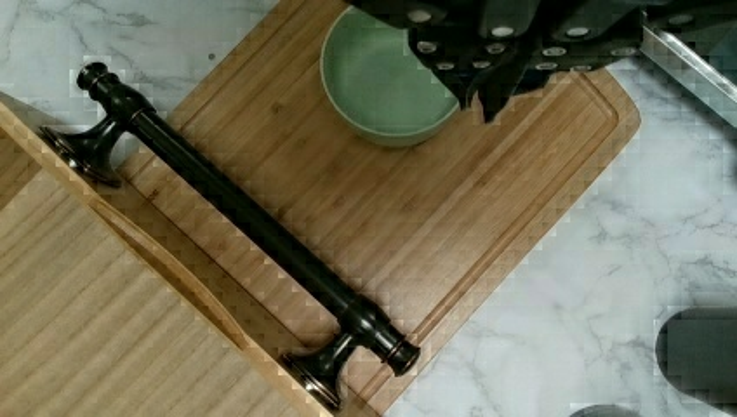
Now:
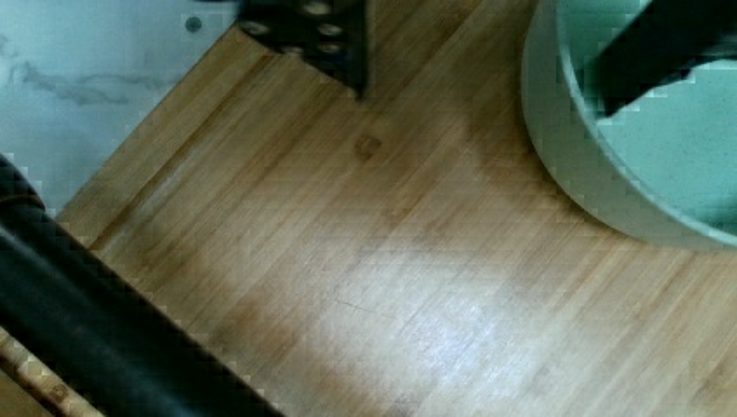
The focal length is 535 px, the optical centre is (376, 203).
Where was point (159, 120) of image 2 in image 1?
[195, 94]
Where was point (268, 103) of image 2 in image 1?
[238, 89]
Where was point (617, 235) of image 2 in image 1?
[375, 146]
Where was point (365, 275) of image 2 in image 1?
[272, 157]
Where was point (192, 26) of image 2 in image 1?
[211, 57]
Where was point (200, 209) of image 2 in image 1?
[209, 129]
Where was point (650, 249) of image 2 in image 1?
[388, 151]
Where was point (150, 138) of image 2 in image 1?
[191, 101]
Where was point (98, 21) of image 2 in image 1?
[172, 54]
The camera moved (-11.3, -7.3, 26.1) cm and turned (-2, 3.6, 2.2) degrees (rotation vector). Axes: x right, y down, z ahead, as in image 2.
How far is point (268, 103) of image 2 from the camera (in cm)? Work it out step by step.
In image 1: (238, 89)
Lens distortion: small
With the camera's turn undone = (238, 89) rotated by (2, -3.6, -2.2) degrees = (195, 73)
Shift in x = 195 - 268 = -73 px
Pixels from centre = 195 - 376 = -181 px
Depth = (focal length × move right - pixels from centre × move ahead) / shift = (535 × (-11.3) - (-181) × 26.1) / (-73) = (-6045.5 - (-4724.1)) / (-73) = -1321.4 / (-73) = 18.1 cm
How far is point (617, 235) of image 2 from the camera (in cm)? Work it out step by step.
In image 1: (375, 146)
Lens distortion: small
With the camera's turn undone = (375, 146) rotated by (2, -3.6, -2.2) degrees = (339, 128)
Shift in x = 339 - 617 = -278 px
Pixels from centre = 339 - 376 = -37 px
Depth = (focal length × move right - pixels from centre × move ahead) / shift = (535 × (-11.3) - (-37) × 26.1) / (-278) = (-6045.5 - (-965.7)) / (-278) = -5079.8 / (-278) = 18.3 cm
